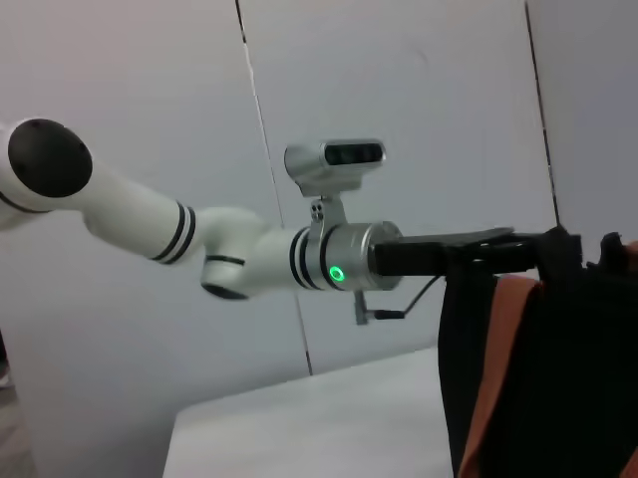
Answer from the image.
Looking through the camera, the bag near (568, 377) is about 31.0 cm away.
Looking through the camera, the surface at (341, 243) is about 49.6 cm away.
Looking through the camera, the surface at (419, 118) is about 86.4 cm away.
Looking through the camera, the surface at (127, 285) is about 82.7 cm away.
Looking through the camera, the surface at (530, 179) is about 89.8 cm away.
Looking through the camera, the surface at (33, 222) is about 80.4 cm away.
